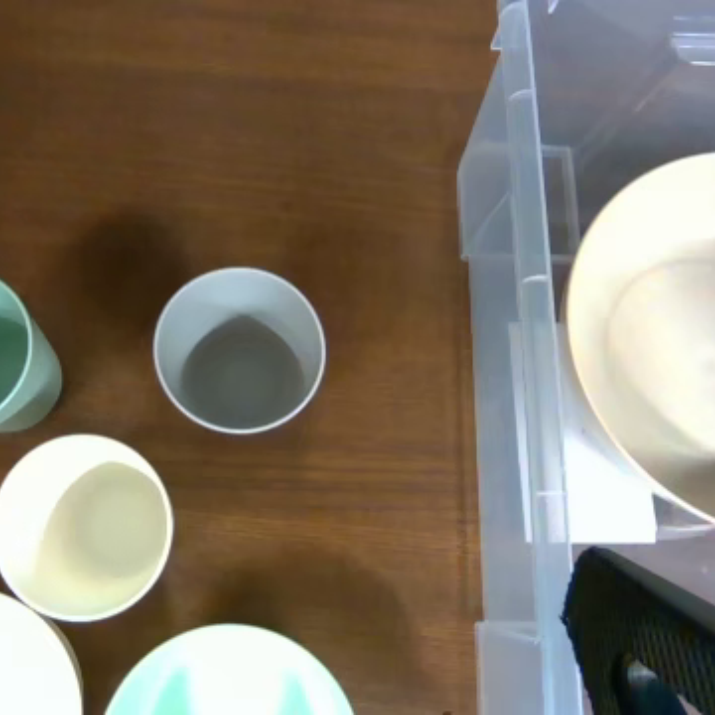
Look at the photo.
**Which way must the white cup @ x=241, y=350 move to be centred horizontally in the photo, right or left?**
right

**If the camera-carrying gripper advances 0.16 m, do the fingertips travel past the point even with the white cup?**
Nope

